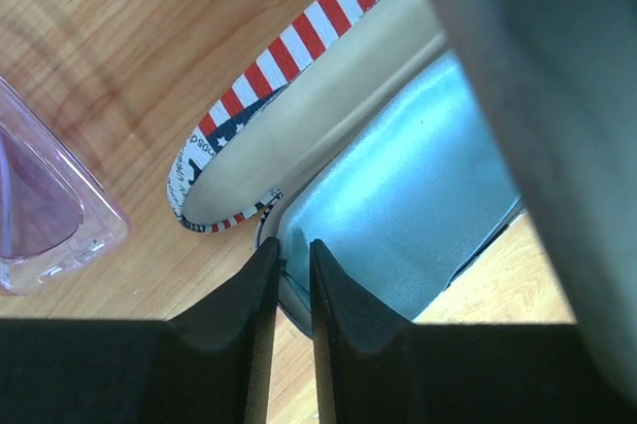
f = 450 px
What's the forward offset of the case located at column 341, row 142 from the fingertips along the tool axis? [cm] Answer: 2.8 centimetres along the approach axis.
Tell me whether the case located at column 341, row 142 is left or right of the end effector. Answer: I'd say right.
